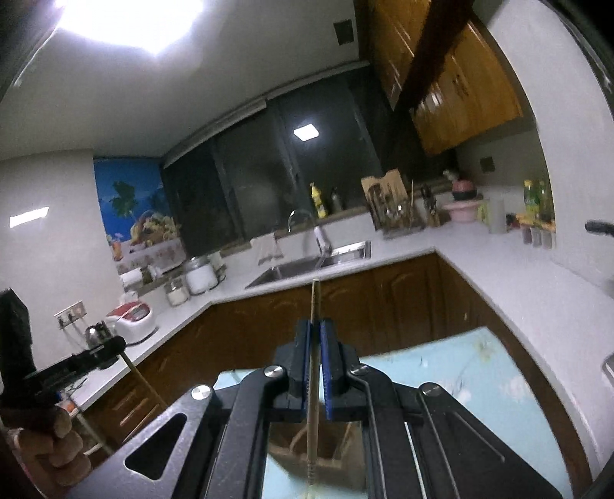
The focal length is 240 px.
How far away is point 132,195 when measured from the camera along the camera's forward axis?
1666mm

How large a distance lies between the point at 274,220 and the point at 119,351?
1.901 metres

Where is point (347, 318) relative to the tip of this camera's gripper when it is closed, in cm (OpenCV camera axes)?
(19.9, 27.6, 118.5)

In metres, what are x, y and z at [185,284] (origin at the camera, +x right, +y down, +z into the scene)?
(-1.063, 0.175, 1.778)

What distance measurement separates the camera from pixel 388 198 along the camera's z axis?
1426mm

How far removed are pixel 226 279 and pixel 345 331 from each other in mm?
1226

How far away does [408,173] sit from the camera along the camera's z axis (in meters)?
1.612

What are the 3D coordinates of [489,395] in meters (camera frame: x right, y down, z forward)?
(0.329, 0.245, 0.294)

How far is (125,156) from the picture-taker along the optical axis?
1.576 m

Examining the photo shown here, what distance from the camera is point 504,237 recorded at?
0.804 metres

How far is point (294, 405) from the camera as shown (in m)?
0.064

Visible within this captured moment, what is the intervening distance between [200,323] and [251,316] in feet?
1.146

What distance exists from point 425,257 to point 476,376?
84.7 cm

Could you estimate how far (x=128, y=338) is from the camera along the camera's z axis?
99.2cm

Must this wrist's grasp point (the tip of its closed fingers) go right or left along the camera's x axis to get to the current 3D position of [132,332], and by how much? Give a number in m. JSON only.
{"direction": "left", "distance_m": 0.990}

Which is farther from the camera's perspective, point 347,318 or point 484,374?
point 347,318

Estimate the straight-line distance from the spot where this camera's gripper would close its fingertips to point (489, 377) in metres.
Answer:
0.449

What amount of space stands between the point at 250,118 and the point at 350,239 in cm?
142.2

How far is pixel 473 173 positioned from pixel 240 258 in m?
2.010

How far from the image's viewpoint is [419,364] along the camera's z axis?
0.468 metres

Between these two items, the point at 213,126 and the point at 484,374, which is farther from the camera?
the point at 213,126

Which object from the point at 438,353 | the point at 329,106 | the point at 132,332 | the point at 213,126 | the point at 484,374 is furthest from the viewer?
the point at 213,126

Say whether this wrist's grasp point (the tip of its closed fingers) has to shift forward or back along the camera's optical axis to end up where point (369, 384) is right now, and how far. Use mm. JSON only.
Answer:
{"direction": "back", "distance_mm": 61}

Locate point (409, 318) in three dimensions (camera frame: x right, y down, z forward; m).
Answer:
(0.548, 0.308, 1.231)

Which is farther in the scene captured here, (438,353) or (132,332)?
(132,332)

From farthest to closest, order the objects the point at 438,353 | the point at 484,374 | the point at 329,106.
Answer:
the point at 329,106
the point at 438,353
the point at 484,374

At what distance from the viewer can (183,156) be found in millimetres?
2045
